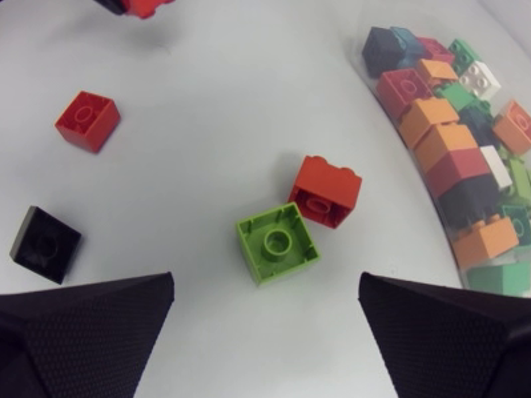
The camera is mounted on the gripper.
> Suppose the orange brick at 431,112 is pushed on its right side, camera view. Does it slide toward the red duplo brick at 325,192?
yes
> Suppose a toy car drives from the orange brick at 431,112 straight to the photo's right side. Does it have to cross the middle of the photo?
no
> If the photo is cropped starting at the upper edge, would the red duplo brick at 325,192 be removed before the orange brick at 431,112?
no
